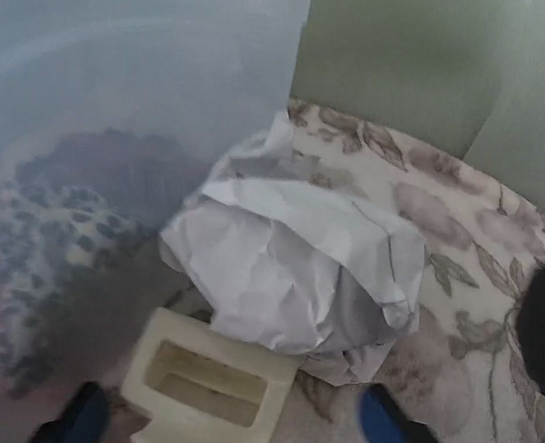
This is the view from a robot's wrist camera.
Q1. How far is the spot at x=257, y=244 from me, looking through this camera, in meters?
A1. 0.080

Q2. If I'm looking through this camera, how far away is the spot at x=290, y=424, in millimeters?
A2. 113

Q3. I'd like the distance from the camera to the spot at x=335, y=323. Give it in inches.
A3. 2.9

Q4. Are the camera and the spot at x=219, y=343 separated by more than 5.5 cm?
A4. Yes.

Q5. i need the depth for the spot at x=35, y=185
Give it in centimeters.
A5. 6.1

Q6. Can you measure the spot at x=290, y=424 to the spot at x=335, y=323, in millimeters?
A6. 64

